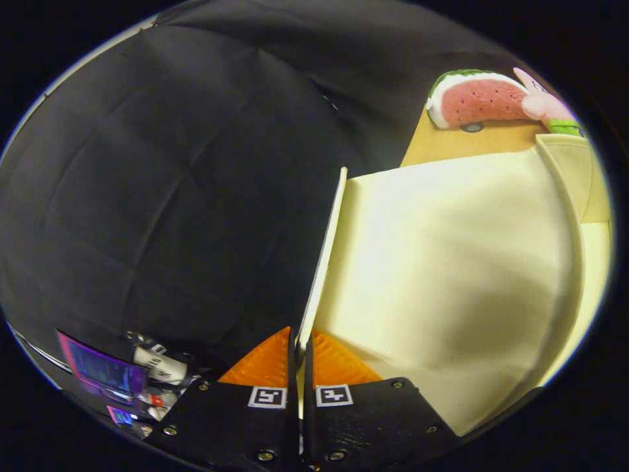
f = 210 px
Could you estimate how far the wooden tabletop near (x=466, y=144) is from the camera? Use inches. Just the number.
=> 12.3
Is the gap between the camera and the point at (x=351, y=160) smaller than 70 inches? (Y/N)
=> Y
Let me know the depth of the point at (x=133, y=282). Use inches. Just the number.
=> 16.7
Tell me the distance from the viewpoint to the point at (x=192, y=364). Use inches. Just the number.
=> 18.4
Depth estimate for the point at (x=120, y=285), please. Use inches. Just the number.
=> 15.7
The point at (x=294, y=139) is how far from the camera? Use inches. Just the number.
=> 24.5
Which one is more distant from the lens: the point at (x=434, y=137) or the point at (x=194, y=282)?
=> point at (x=194, y=282)
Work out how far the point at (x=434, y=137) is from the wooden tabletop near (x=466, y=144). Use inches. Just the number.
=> 3.8
